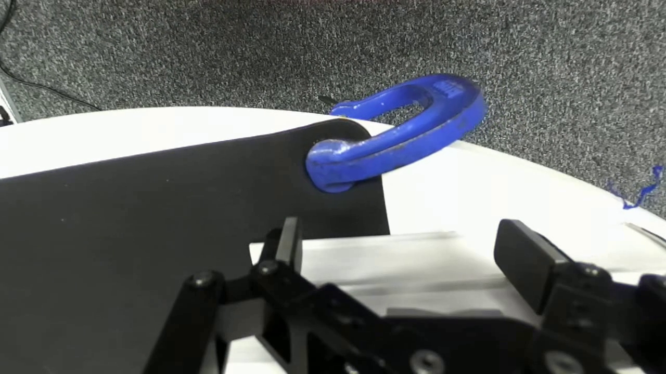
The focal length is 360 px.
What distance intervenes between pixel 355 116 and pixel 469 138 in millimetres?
732

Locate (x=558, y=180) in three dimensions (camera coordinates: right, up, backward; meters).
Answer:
(0.125, 0.003, -0.193)

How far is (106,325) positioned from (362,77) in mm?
762

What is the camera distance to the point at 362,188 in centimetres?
19.0

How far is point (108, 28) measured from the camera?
2.820 ft

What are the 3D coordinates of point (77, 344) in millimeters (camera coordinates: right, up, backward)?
(-177, -112, -252)

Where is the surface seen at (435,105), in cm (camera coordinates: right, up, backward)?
(5.3, 4.0, -17.4)

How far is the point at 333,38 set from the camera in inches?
32.97

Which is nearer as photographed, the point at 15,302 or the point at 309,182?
the point at 309,182

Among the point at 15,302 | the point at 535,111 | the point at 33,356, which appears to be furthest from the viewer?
the point at 535,111

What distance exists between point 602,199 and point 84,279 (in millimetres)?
308

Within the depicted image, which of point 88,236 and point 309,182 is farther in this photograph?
point 88,236

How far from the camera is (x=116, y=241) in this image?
213 millimetres

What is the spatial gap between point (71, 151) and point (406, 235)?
19.3cm

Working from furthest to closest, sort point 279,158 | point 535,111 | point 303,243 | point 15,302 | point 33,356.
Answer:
point 535,111, point 33,356, point 15,302, point 303,243, point 279,158

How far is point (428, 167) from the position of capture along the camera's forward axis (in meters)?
0.187

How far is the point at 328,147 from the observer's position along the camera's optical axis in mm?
177

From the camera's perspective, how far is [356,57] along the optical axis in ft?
2.798

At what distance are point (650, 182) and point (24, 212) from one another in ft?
4.113

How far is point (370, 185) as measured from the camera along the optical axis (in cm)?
18.9

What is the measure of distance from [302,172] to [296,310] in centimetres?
10.4

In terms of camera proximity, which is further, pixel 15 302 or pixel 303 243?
pixel 15 302

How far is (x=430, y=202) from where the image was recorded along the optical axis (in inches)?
7.63
